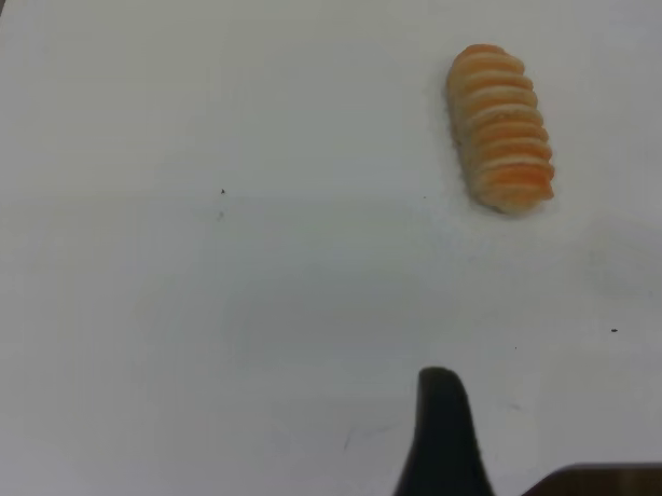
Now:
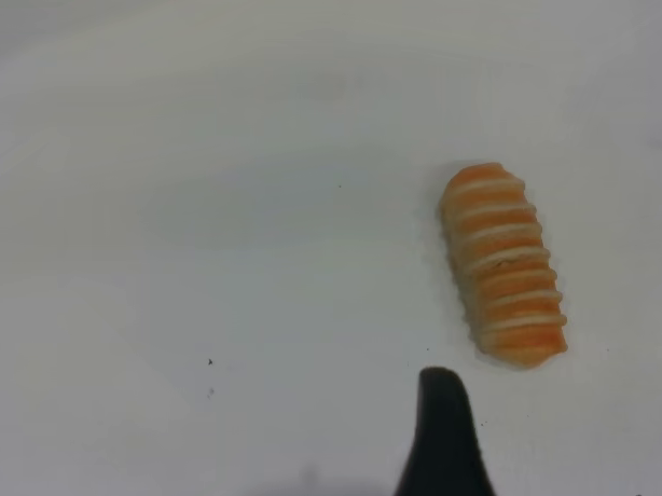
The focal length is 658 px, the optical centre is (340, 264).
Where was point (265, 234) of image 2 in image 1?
[283, 97]
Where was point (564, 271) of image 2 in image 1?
[555, 146]
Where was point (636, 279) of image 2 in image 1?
[621, 157]
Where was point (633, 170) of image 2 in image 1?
[622, 73]
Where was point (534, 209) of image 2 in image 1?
[531, 83]
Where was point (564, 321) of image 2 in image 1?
[552, 170]
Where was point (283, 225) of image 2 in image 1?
[300, 92]
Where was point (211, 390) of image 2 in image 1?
[222, 215]
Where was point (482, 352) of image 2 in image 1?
[475, 202]
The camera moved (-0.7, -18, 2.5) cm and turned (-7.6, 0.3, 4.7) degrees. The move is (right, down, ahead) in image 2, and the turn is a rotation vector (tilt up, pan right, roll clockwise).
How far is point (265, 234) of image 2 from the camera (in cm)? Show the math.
Same point in image 1: (283, 97)
Lens distortion: small
Corrected for the turn = (283, 97) rotated by (7.6, -0.3, -4.7) degrees = (259, 6)
Parallax in y = 6 - 234 = -228 px
Pixels from centre = 6 - 264 = -258 px
Depth = (focal length * move down - pixels from centre * move ahead) / parallax = (658 * (-18) - (-258) * 2.5) / (-228) = (-11844 - (-645)) / (-228) = -11199 / (-228) = 49.1 cm
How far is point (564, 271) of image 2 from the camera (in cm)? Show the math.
Same point in image 1: (555, 146)
Lens distortion: small
Corrected for the turn = (555, 146) rotated by (7.6, -0.3, -4.7) degrees = (544, 36)
Parallax in y = 36 - 271 = -235 px
Pixels from centre = 36 - 264 = -228 px
Depth = (focal length * move down - pixels from centre * move ahead) / parallax = (658 * (-18) - (-228) * 2.5) / (-235) = (-11844 - (-570)) / (-235) = -11274 / (-235) = 48.0 cm
